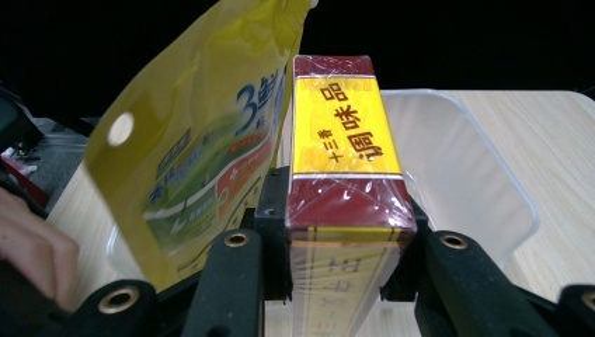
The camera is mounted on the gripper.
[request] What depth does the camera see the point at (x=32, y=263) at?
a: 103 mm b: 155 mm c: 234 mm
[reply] b
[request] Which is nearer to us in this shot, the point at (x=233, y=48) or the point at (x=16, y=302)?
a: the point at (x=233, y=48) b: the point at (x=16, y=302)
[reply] a
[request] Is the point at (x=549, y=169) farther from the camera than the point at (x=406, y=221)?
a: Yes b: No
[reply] a
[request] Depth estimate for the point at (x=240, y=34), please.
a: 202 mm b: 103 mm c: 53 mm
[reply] b
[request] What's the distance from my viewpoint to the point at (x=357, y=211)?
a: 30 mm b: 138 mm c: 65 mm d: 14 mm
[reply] c
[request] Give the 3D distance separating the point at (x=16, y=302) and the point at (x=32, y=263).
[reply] 18 mm
